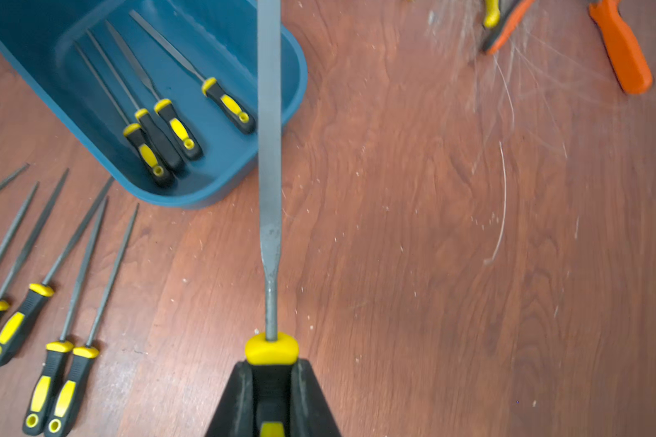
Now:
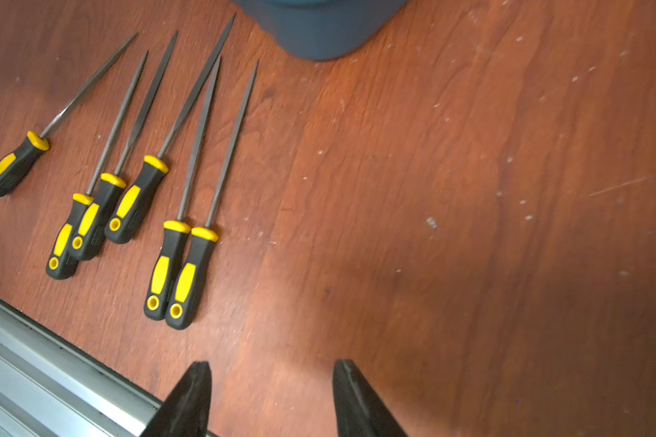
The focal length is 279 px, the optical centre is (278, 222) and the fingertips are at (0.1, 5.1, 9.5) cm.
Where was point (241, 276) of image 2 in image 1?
[118, 383]
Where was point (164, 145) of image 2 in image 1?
[50, 271]
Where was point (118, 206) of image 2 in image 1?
out of view
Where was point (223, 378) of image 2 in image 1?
out of view
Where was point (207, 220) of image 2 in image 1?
[89, 338]
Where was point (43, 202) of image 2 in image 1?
out of view
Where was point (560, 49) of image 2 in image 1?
[328, 220]
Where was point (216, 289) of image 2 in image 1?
[95, 396]
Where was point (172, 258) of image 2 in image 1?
[53, 377]
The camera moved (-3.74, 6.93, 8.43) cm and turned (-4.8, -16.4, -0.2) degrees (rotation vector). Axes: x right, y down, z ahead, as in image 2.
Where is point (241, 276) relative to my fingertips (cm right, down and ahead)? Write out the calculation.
Same point in image 1: (118, 383)
Lens distortion: small, but non-square pixels can throw off triangulation
Depth: about 18.4 cm
Right of the camera: about -2.4 cm
Down from the camera: about 3.3 cm
Offset = (right, down, depth) - fingertips = (-2.4, 3.3, 18.4) - (0.1, 5.1, 9.5) = (-2.5, -1.8, 8.9) cm
Between the fingers? no
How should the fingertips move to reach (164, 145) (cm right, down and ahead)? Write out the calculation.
Same point in image 1: (50, 271)
Lens distortion: small, but non-square pixels can throw off triangulation
Depth: about 20.1 cm
Right of the camera: about -8.2 cm
Down from the camera: about -5.2 cm
Offset = (right, down, depth) - fingertips = (-8.2, -5.2, 20.1) - (0.1, 5.1, 9.5) = (-8.3, -10.3, 10.6) cm
Between the fingers? no
